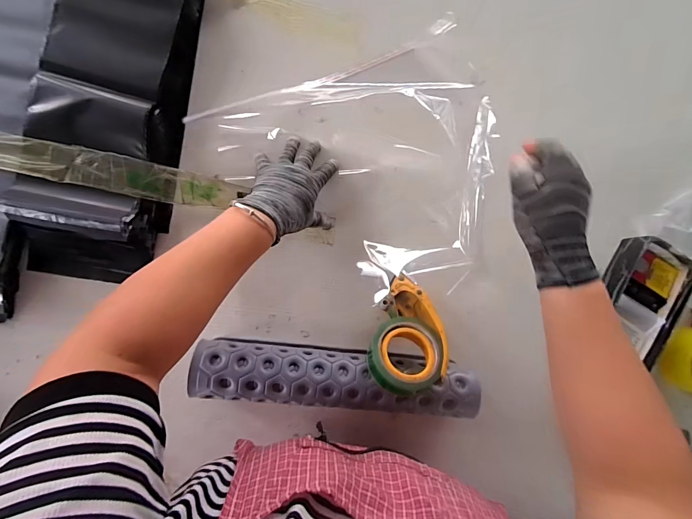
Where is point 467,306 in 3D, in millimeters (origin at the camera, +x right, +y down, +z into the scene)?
(202, 78, 564)

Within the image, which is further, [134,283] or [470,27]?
[470,27]

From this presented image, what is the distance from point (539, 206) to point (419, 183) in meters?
0.220

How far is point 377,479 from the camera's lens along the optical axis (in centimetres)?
32.9

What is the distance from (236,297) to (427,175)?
352mm

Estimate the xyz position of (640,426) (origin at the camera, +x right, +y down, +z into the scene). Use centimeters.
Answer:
(26.0, 14.8, 30.0)

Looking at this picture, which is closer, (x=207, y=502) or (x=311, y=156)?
(x=207, y=502)

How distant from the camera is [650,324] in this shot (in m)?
0.558

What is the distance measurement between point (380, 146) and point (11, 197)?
512mm

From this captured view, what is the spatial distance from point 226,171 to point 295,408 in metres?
0.378

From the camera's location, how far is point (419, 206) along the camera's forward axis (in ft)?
1.775

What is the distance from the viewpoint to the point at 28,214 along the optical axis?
1.386ft

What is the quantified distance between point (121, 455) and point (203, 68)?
19.78 inches

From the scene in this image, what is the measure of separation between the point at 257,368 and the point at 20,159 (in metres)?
0.412

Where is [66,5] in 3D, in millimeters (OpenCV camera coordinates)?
(-374, -339, 453)

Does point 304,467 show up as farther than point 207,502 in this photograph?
Yes

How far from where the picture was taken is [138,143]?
46.2 cm

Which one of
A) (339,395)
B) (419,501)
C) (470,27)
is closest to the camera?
(419,501)

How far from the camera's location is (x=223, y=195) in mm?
498

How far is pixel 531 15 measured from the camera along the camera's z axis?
57.5 cm

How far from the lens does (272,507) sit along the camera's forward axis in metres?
0.260

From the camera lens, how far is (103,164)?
1.508 feet

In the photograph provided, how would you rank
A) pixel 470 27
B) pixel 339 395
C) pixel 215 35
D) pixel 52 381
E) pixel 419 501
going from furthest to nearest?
pixel 470 27 → pixel 215 35 → pixel 339 395 → pixel 419 501 → pixel 52 381
